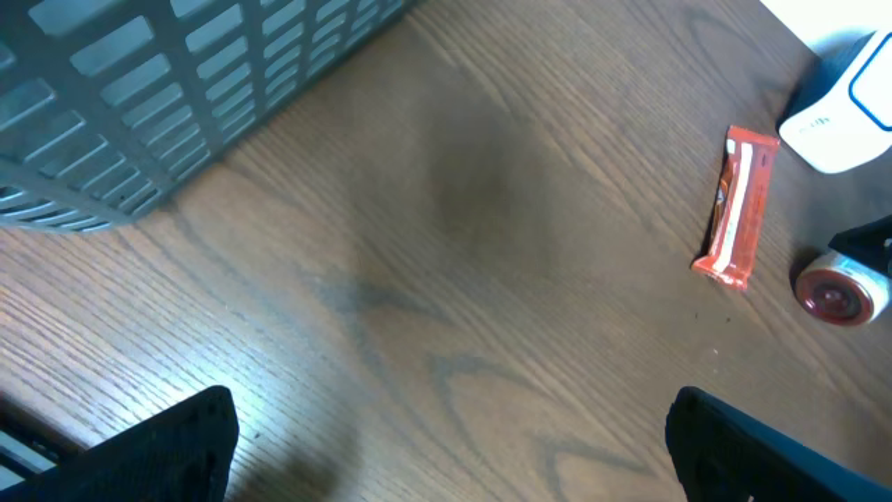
Is the thin reddish packet at (726,264) inside 30 cm of the manipulator's finger tips? Answer yes or no.
No.
